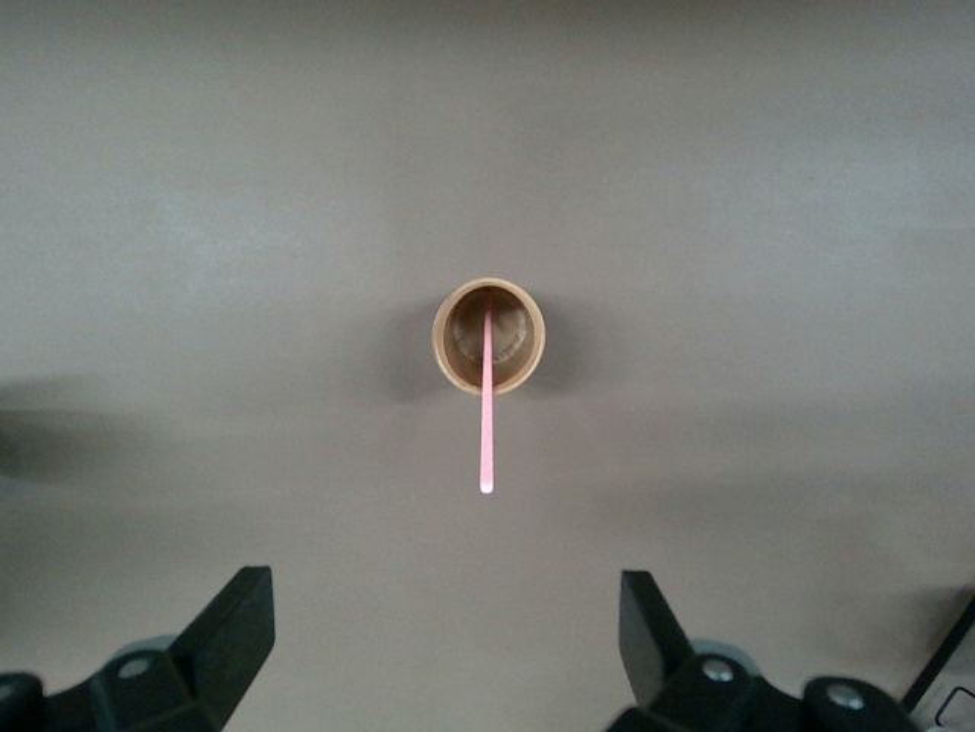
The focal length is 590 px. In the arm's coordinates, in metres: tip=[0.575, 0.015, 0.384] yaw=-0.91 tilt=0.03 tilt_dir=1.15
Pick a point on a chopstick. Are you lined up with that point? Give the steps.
Chopstick: pixel (488, 427)
Going straight down, the gripper lands at: (481, 396)
Gap right in the image: about 0.008 m
Gap up in the image: about 0.000 m
Image right, in the arm's axes = (cos(yaw), sin(yaw)) = (cos(-0.91), sin(-0.91)) = (0.614, -0.790)
Image up, in the arm's axes = (-sin(yaw), cos(yaw)) = (0.790, 0.614)
Move = gap right * image right + gap up * image up = 0.008 * (0.614, -0.790) + 0.000 * (0.790, 0.614) = (0.005, -0.006) m
Target = tip + move = (0.575, 0.015) + (0.005, -0.006) = (0.580, 0.009) m
Length of the move = sqrt(0.005^2 + (-0.006)^2) = 0.008 m
Lined up (within 0.02 m)? 0.008 < 0.02, so yes
